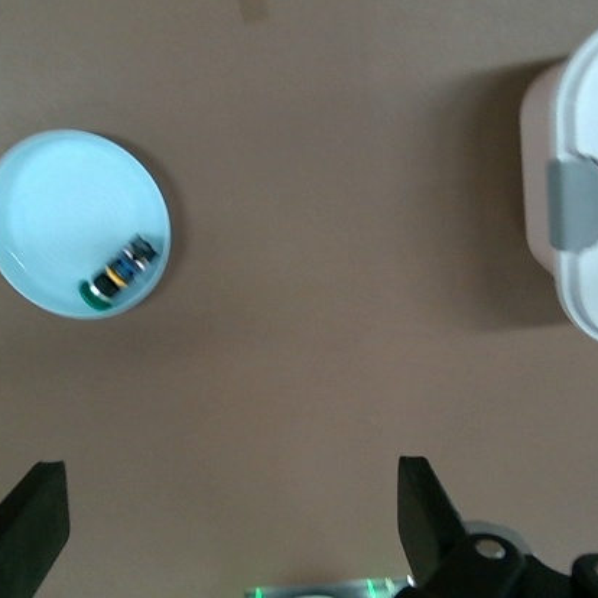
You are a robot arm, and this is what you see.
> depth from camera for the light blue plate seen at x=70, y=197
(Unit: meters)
Depth: 0.553 m.
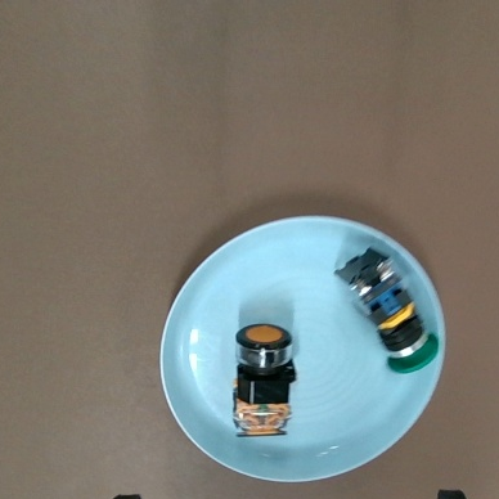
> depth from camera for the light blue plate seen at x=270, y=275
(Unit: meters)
Depth: 0.315 m.
